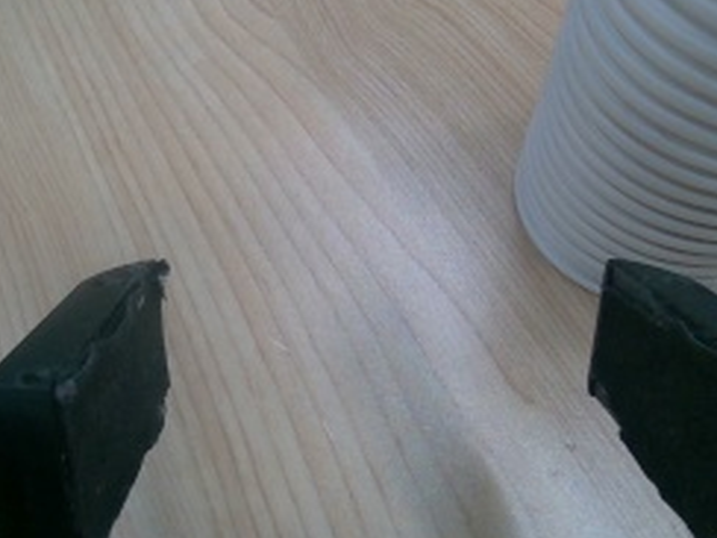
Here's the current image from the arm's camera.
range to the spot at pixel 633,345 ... 9 cm
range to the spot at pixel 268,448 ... 16 cm
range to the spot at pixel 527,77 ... 21 cm
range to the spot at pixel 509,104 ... 20 cm
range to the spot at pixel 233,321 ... 17 cm
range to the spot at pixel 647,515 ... 15 cm
